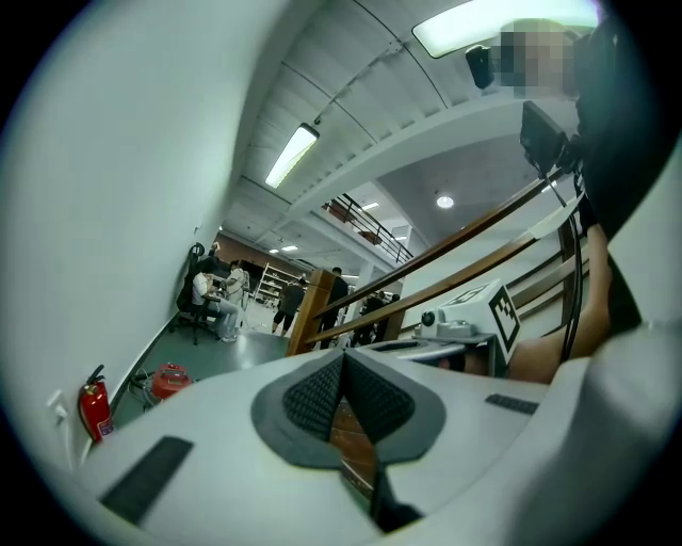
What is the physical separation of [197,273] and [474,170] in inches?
197.60

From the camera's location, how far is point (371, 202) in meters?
4.668

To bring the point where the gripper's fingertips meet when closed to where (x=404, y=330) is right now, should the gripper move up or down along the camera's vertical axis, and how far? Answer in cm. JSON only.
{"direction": "down", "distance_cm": 78.3}

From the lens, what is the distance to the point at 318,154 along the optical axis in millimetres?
1678

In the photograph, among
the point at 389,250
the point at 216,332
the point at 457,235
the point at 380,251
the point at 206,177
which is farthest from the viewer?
the point at 389,250

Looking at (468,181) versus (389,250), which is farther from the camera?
(389,250)

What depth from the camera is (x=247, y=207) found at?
359.1 cm

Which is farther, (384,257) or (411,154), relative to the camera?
(384,257)

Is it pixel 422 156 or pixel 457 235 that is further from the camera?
pixel 422 156

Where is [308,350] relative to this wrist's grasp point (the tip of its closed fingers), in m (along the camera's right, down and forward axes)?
(-0.278, 0.614, 1.148)

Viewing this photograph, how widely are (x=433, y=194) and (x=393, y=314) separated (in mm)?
4337

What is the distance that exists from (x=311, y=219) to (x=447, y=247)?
2932 mm

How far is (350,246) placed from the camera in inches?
152.55

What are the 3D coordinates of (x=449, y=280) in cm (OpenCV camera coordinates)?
(46.3, 4.3, 61.0)

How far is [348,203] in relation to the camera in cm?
407.9

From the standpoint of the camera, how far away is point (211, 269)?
5.150 ft

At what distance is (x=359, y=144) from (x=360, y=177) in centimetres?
35.6

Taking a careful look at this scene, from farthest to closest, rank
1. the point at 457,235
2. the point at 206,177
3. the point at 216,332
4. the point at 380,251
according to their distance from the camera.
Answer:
1. the point at 380,251
2. the point at 216,332
3. the point at 206,177
4. the point at 457,235

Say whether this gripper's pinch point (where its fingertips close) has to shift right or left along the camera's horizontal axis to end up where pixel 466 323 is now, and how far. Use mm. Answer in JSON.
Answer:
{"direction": "right", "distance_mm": 108}

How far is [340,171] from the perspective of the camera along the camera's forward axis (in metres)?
1.759

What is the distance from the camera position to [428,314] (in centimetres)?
16.7

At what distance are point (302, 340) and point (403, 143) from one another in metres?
1.831

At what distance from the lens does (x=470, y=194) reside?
3153mm

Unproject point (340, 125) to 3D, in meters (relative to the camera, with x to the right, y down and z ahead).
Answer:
(-0.002, -1.406, 1.234)

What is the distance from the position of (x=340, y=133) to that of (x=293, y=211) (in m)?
1.837

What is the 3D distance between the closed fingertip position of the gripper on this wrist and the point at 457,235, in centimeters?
79.9

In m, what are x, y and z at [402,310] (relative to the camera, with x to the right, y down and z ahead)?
(0.304, 0.197, 0.754)
